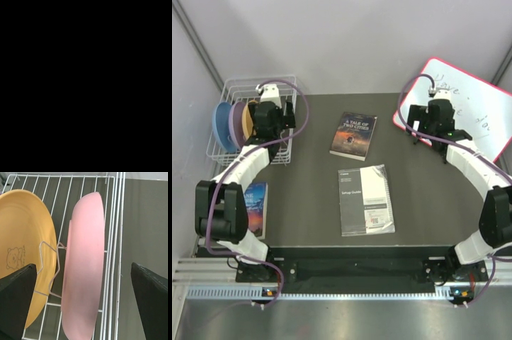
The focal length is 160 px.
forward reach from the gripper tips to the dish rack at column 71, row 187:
297 millimeters.
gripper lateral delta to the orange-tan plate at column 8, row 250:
Left: 105 millimeters.
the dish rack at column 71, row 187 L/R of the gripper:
Left.
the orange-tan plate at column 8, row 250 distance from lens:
231 millimeters.
